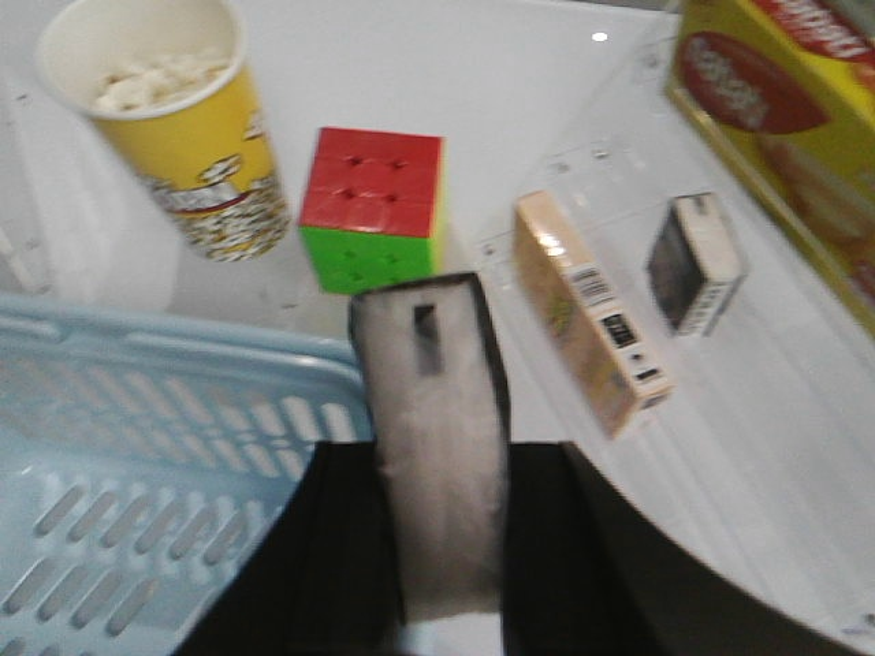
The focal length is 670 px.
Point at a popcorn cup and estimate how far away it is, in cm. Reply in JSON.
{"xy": [196, 144], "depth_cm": 39.8}
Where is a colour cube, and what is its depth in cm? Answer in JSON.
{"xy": [372, 222], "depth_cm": 43.5}
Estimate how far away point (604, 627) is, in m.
0.075
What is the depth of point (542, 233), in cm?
43.3
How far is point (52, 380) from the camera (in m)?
0.336
